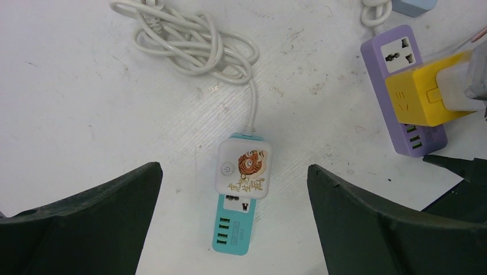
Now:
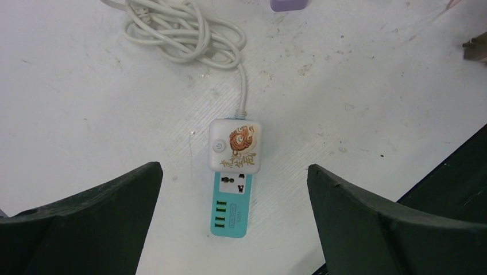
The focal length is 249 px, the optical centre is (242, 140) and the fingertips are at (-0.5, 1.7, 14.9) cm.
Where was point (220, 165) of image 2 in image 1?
[227, 188]
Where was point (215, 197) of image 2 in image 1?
[219, 214]
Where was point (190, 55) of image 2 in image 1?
[201, 70]
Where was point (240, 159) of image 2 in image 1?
[248, 184]
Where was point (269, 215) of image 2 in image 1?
[271, 234]
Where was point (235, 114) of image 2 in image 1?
[242, 130]
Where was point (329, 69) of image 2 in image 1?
[342, 89]
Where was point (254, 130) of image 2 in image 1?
[264, 155]
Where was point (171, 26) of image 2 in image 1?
[182, 36]
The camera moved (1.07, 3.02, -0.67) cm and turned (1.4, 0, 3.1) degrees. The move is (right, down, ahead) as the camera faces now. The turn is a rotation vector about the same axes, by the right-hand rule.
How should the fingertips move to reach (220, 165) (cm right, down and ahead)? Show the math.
Match in image 1: (227, 188)
Lens distortion: small
With the camera's turn undone = (227, 188) rotated by (-1.4, 0, -3.1) degrees = (230, 195)
Disparity in y = 195 - 165 = 30 px
Pixels from centre = 195 - 140 = 55 px
Depth = (focal length × move down - pixels from centre × move ahead) / disparity = (249 × 3.02 - 55 × (-0.67)) / 30 = (751.98 - (-36.85)) / 30 = 788.83 / 30 = 26.3 cm
Right of the camera = (x - centre x) × depth / focal length = (220 - 242) × 26.3 / 249 = -2.3 cm
Down from the camera = (y - centre y) × depth / focal length = (165 - 140) × 26.3 / 249 = 2.6 cm
From the fingertips = (right, down, depth) - fingertips = (-2.3, 2.6, 26.3) - (-0.5, 1.7, 14.9) = (-1.8, 0.9, 11.4) cm
Between the fingers? no
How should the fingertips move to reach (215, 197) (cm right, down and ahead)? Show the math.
Match in image 1: (219, 214)
Lens distortion: small
With the camera's turn undone = (219, 214) rotated by (-1.4, 0, -3.1) degrees = (223, 222)
Disparity in y = 222 - 197 = 25 px
Pixels from centre = 222 - 140 = 82 px
Depth = (focal length × move down - pixels from centre × move ahead) / disparity = (249 × 3.02 - 82 × (-0.67)) / 25 = (751.98 - (-54.94)) / 25 = 806.92 / 25 = 32.3 cm
Right of the camera = (x - centre x) × depth / focal length = (215 - 242) × 32.3 / 249 = -3.5 cm
Down from the camera = (y - centre y) × depth / focal length = (197 - 140) × 32.3 / 249 = 7.4 cm
From the fingertips = (right, down, depth) - fingertips = (-3.5, 7.4, 32.3) - (-0.5, 1.7, 14.9) = (-3.0, 5.7, 17.4) cm
Between the fingers? no
